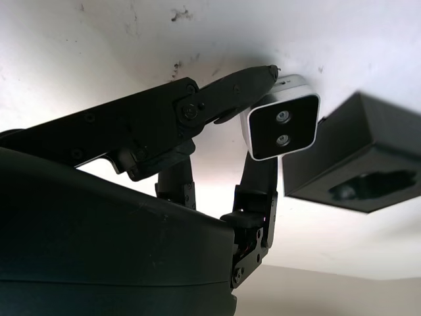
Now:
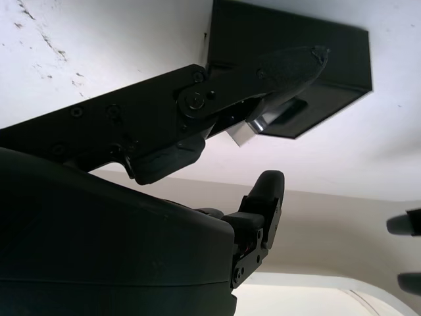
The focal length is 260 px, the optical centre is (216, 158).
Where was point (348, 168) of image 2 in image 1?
[357, 244]
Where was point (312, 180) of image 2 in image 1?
[313, 255]
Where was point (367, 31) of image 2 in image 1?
out of view
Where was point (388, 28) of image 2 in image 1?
out of view
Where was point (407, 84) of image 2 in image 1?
out of view
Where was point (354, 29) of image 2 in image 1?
out of view
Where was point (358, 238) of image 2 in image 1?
out of view
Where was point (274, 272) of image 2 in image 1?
out of view
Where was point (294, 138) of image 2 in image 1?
[368, 211]
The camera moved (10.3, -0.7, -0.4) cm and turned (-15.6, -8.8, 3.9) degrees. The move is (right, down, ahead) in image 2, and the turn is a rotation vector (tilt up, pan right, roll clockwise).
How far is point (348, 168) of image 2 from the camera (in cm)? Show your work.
Match in image 1: (357, 244)
Lens distortion: small
With the camera's turn undone = (357, 244) rotated by (15.6, 8.8, -3.9) degrees = (409, 163)
Shift in x = 409 - 348 = 61 px
Pixels from centre = 409 - 216 = 193 px
Depth = (focal length * move right - pixels from centre * move ahead) / shift = (260 * 10.3 - 193 * (-0.4)) / 61 = (2678 - (-77.2)) / 61 = 2755.2 / 61 = 45.2 cm
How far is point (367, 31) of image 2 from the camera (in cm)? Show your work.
Match in image 1: out of view, so can't triangulate
Depth by eye ~ 13.8 cm
